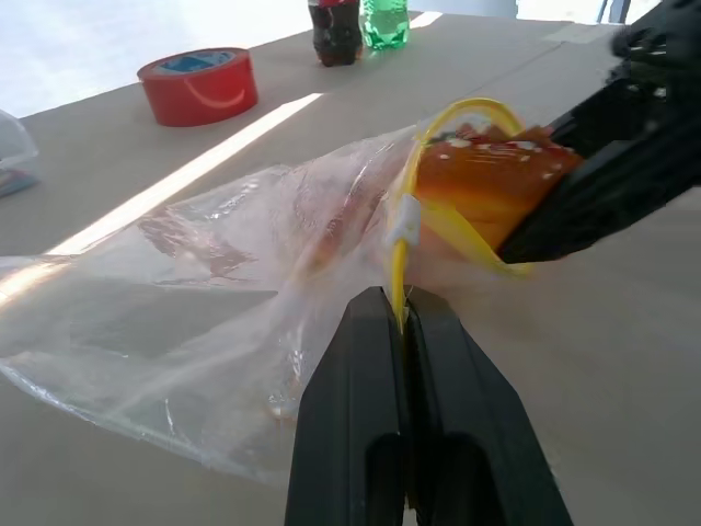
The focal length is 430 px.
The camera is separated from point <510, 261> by 154 millimetres.
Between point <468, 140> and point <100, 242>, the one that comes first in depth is point <468, 140>.
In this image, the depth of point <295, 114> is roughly 414 millimetres.
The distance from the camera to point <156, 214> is 284 millimetres.
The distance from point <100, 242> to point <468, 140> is 230 millimetres.
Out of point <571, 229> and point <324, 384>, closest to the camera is point <324, 384>.
